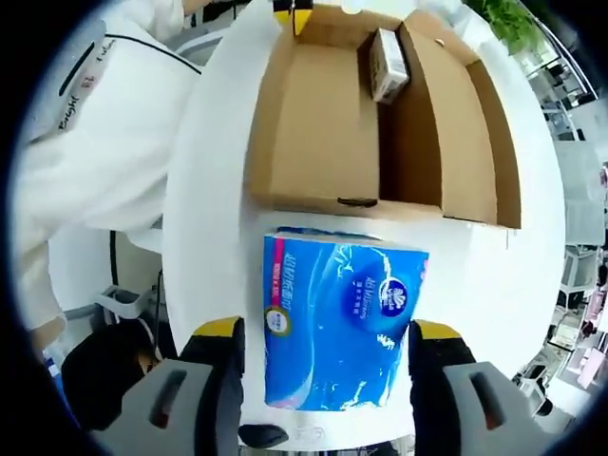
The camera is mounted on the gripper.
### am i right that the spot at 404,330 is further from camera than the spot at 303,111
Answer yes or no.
no

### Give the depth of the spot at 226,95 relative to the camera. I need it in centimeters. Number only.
21.1

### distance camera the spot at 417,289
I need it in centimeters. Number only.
10.0

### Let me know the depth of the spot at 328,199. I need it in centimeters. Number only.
13.1

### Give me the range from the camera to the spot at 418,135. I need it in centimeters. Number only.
16.9

